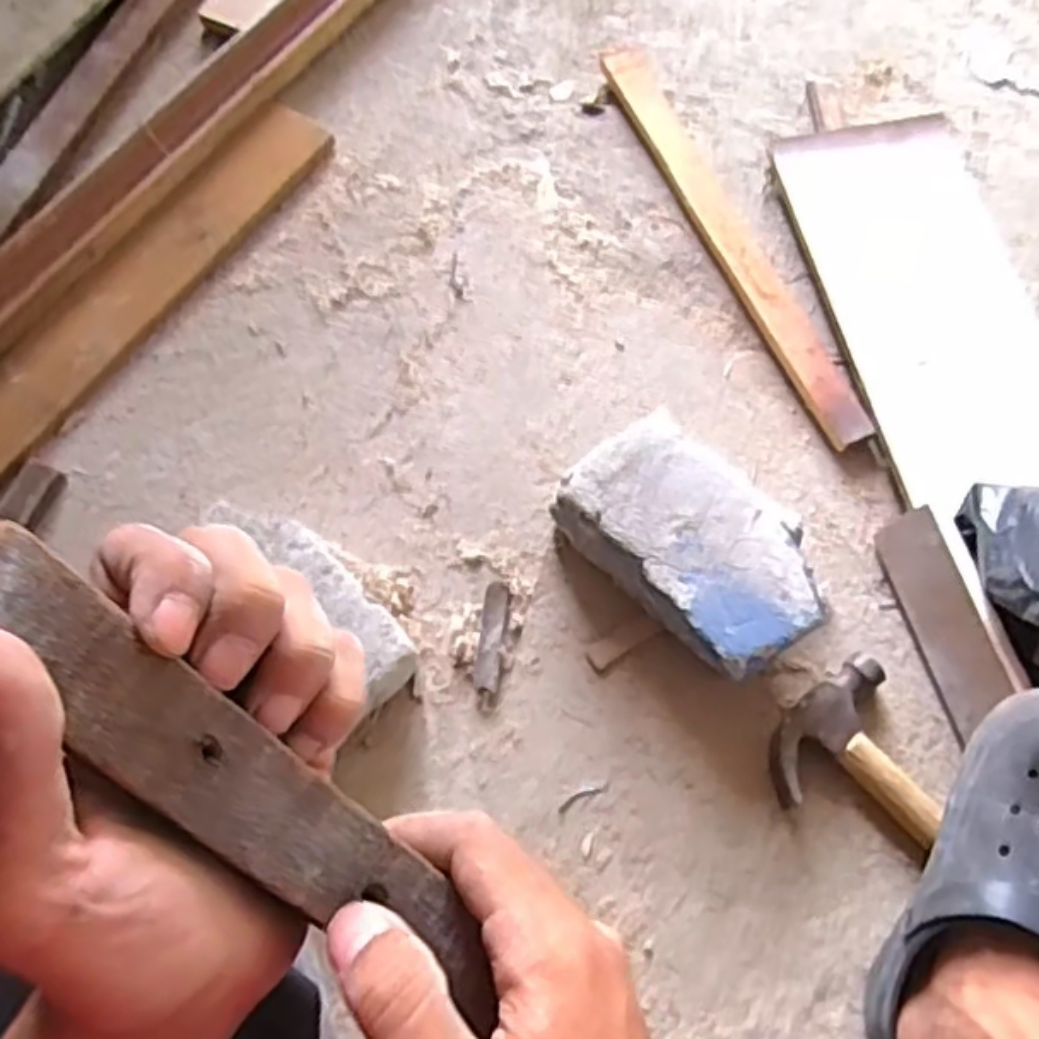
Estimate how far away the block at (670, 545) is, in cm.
75.0
